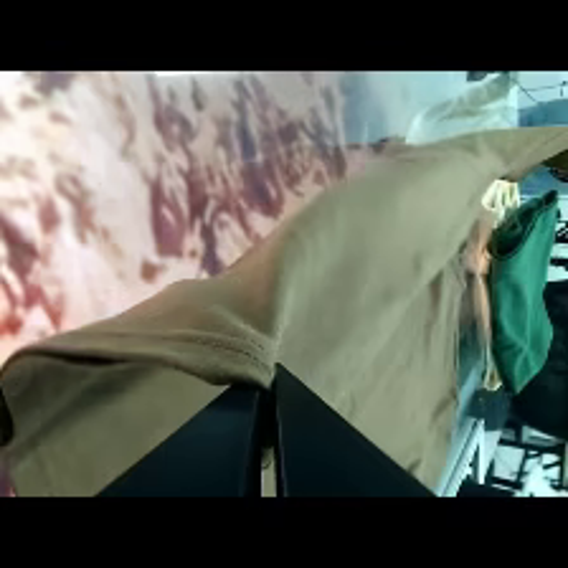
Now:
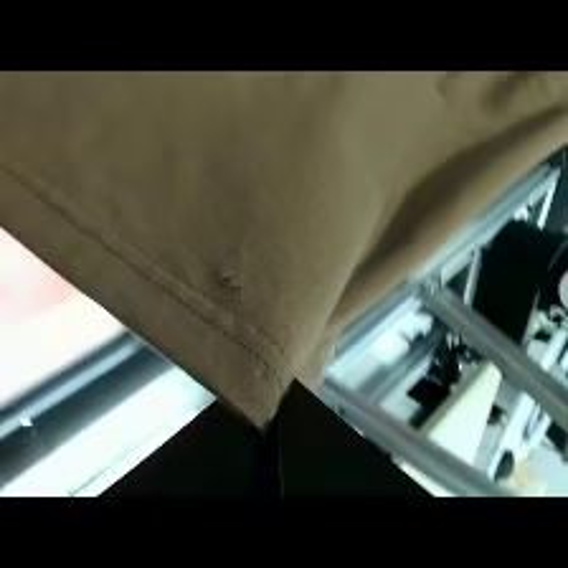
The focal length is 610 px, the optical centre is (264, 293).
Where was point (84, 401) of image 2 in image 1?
out of view
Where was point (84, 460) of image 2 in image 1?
out of view
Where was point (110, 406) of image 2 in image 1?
out of view
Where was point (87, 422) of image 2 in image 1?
out of view
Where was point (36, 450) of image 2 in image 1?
out of view
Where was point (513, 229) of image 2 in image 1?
[465, 490]
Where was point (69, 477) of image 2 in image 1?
out of view
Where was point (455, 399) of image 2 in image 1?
out of view
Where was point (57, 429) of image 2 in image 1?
out of view
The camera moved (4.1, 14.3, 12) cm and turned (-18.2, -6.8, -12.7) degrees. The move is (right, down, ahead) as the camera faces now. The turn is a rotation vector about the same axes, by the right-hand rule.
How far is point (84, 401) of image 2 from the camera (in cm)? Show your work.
Match in image 1: out of view, so can't triangulate
Estimated depth ≈ 34.1 cm
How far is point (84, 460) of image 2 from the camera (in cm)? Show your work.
Match in image 1: out of view, so can't triangulate
Estimated depth ≈ 35.9 cm
